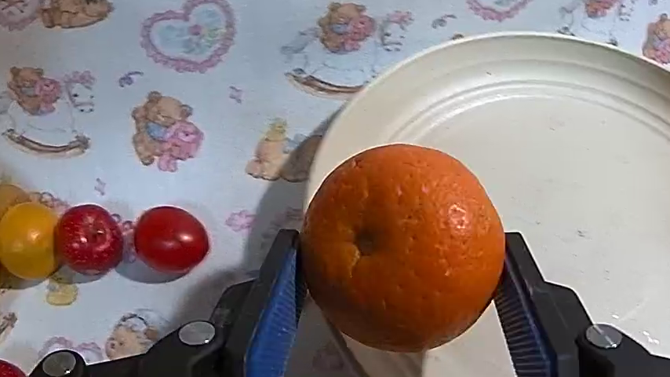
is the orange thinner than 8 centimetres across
Yep.
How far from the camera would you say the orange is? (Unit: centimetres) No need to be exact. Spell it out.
Nine centimetres.
